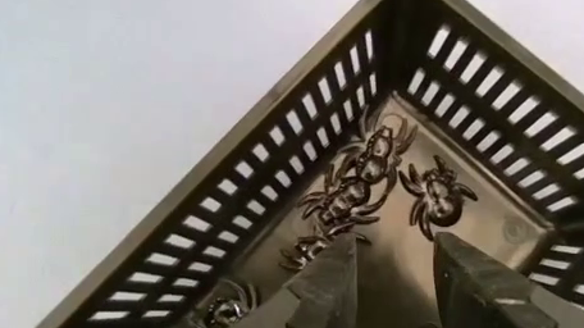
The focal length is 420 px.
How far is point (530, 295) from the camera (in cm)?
7.1
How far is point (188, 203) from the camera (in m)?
0.111
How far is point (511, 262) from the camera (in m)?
0.158
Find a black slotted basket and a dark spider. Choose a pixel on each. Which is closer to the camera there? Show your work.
Black slotted basket: at (414, 48), depth ≈ 14.0 cm
Dark spider: at (434, 187), depth ≈ 16.1 cm
Comparison: 14.0 < 16.1
Closer: black slotted basket
